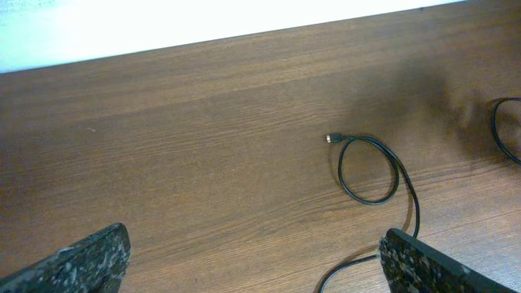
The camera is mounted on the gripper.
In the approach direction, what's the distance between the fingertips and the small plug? 372mm
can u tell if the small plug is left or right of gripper right
